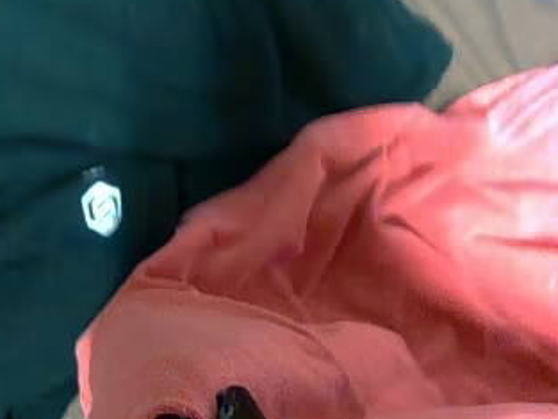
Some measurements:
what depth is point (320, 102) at The camera sees point (320, 102) at a depth of 30.2 cm.
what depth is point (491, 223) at The camera sees point (491, 223) at a depth of 32.2 cm.
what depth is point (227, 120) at The camera sees point (227, 120) at a depth of 27.9 cm.
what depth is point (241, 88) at The camera sees point (241, 88) at a depth of 28.5 cm.
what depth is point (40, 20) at The camera sees point (40, 20) at a depth of 25.2 cm.
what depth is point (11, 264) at The camera sees point (11, 264) at a depth of 21.6 cm.
